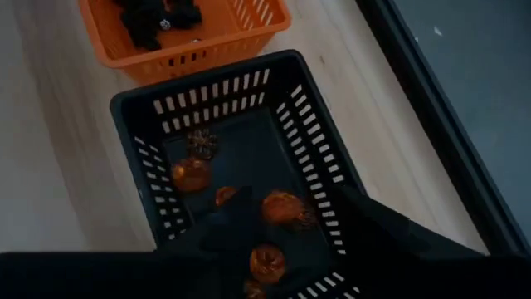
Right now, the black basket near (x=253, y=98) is 10 centimeters from the gripper tips.
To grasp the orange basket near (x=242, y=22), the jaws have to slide left.
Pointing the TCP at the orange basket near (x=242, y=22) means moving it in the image up.
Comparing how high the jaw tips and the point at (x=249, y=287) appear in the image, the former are higher.
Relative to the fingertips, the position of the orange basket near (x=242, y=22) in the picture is higher.
